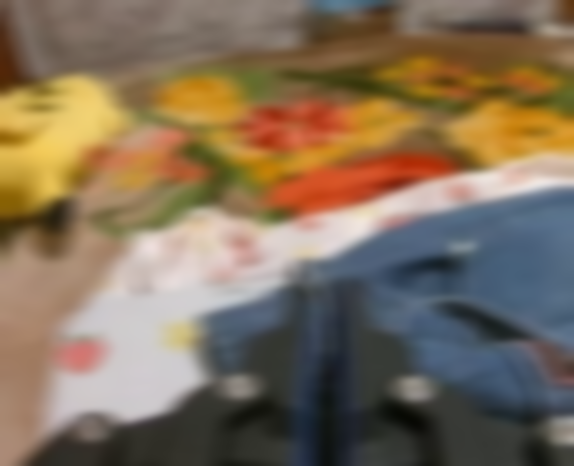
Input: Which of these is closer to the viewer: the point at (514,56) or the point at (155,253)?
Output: the point at (155,253)
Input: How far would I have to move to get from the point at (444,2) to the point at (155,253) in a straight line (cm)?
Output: 181.9 cm
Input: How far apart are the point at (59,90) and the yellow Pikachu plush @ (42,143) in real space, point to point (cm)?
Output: 23.8 cm
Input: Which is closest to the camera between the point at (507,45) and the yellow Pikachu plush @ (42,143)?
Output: the yellow Pikachu plush @ (42,143)
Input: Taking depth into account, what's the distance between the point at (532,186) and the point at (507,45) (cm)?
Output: 80.6 cm
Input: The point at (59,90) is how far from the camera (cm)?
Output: 93.4 cm
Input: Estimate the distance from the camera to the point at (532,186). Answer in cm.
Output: 65.4 cm
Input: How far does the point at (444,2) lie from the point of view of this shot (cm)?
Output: 184.7 cm
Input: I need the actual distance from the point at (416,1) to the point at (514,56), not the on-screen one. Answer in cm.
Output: 83.5 cm
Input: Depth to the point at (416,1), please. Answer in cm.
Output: 185.3 cm
